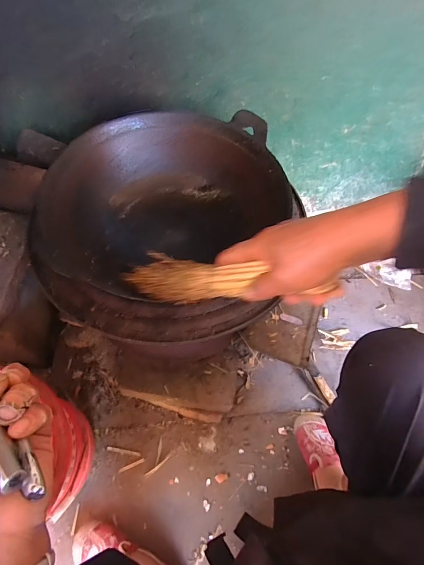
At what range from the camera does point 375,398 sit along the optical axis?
0.386 meters

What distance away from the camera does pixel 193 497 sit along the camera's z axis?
0.634 meters

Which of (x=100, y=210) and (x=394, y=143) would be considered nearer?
(x=100, y=210)

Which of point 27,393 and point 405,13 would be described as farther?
point 405,13

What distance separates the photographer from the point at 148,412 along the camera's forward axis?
27.74 inches

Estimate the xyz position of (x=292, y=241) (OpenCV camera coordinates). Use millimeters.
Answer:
(62, -31, 255)

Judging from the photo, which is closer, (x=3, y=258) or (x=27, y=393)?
(x=27, y=393)

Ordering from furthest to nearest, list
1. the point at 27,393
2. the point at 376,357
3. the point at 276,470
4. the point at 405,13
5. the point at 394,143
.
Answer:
the point at 394,143 → the point at 276,470 → the point at 405,13 → the point at 376,357 → the point at 27,393

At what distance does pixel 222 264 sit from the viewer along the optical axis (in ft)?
1.133

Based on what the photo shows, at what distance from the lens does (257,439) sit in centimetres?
70.1

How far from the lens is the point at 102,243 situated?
570 millimetres

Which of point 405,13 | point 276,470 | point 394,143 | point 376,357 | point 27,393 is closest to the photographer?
point 27,393

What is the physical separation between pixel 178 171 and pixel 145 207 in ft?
0.327

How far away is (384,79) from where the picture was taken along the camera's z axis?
0.649 meters

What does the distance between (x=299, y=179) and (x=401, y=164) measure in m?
0.241

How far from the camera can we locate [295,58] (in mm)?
614

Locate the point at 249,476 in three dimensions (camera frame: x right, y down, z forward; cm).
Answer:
(7.7, 40.1, 65.9)

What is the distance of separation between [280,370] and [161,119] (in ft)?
1.941

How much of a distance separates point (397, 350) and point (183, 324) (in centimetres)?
26.8

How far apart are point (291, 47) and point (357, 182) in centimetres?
40.0

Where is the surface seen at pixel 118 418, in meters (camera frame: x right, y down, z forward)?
(-0.205, 0.300, 0.697)

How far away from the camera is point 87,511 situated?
1.988 ft

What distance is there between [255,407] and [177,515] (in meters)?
0.264
